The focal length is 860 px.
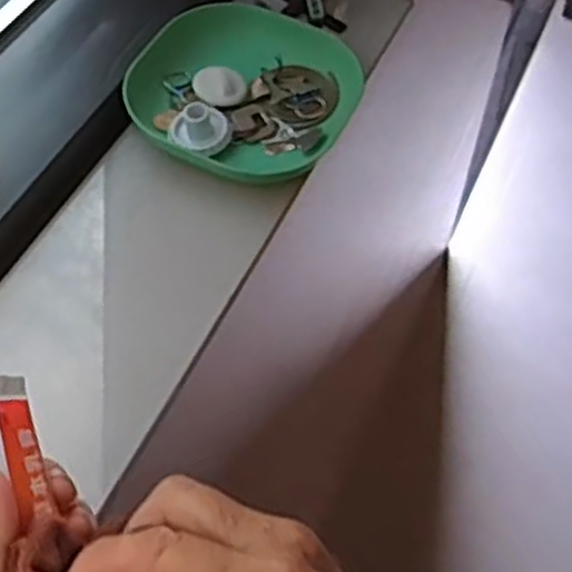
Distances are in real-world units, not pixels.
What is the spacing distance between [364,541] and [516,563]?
24.7 cm

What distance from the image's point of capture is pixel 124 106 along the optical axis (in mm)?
472

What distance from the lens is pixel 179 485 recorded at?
318mm

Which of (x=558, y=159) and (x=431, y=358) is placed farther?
(x=558, y=159)

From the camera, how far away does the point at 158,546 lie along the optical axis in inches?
11.38

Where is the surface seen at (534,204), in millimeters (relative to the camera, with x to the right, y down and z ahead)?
(458, -161, 1683)

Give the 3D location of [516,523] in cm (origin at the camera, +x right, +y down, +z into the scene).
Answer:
(36.4, 36.9, 155.4)

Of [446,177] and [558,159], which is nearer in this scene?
[446,177]

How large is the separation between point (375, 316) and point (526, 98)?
0.60m

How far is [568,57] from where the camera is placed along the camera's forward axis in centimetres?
187.8

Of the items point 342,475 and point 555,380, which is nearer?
point 555,380

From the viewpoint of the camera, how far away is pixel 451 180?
152.0cm

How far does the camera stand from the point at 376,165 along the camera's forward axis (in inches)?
61.36

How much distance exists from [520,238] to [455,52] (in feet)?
1.27

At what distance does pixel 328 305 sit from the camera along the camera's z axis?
162.0 cm

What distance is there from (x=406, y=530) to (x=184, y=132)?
4.128ft

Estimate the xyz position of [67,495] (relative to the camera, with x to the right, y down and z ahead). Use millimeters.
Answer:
(-82, 77, 332)

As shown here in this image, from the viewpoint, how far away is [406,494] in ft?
5.30

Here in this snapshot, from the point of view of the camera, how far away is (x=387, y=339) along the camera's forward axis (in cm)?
160.2

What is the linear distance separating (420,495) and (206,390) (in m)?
0.41

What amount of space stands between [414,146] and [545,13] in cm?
61.5
